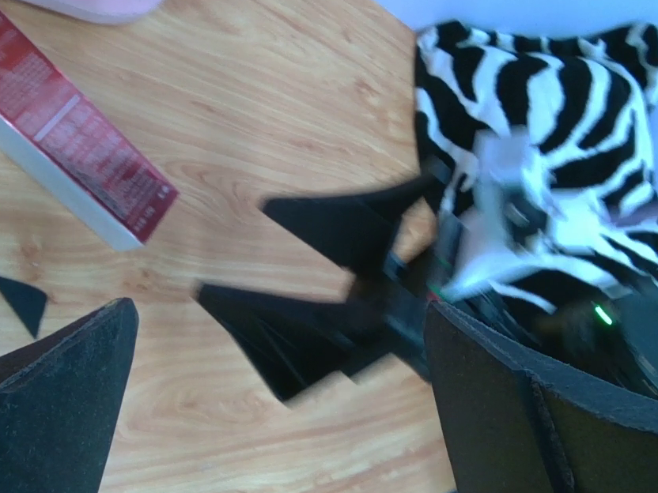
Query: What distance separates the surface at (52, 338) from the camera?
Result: 10.2cm
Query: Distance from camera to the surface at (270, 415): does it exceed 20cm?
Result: yes
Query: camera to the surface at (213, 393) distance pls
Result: 44.6cm
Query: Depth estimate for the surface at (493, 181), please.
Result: 22.9cm
